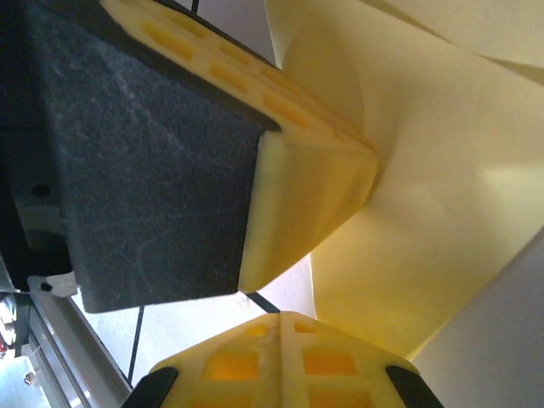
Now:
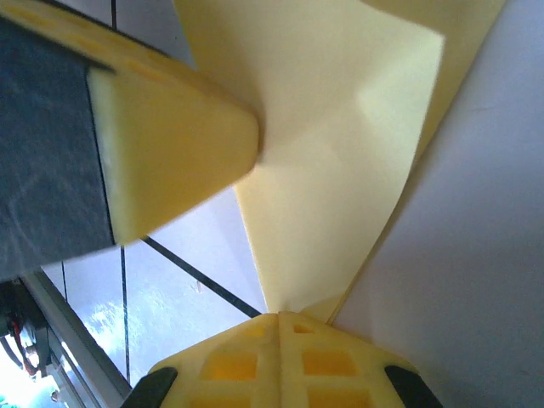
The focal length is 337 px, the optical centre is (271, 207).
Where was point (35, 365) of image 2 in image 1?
[9, 343]
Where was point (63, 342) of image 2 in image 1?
[49, 325]
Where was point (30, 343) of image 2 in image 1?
[9, 320]
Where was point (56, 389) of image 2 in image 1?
[31, 371]
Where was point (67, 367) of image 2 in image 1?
[50, 352]
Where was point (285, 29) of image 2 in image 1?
[423, 71]
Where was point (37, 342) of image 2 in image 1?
[17, 319]
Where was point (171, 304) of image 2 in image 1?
[205, 314]
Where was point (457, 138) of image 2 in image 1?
out of view
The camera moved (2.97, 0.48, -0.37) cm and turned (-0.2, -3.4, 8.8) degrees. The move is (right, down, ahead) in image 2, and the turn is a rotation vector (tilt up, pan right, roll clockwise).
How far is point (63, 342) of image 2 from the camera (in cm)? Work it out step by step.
In image 1: (49, 325)
Lens distortion: small
Corrected for the turn = (49, 325) rotated by (0.2, 3.4, -8.8) degrees = (96, 350)
Parallax in x = 96 - 63 = 33 px
Pixels from centre = 96 - 271 = -175 px
Depth = (focal length * move right - pixels from centre * move ahead) / parallax = (337 * 2.97 - (-175) * (-0.37)) / 33 = (1000.89 - 64.75) / 33 = 936.14 / 33 = 28.4 cm
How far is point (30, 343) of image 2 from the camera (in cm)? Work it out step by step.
In image 1: (9, 320)
Lens distortion: small
Corrected for the turn = (9, 320) rotated by (0.2, 3.4, -8.8) degrees = (59, 350)
Parallax in x = 59 - 30 = 29 px
Pixels from centre = 59 - 271 = -212 px
Depth = (focal length * move right - pixels from centre * move ahead) / parallax = (337 * 2.97 - (-212) * (-0.37)) / 29 = (1000.89 - 78.44) / 29 = 922.45 / 29 = 31.8 cm
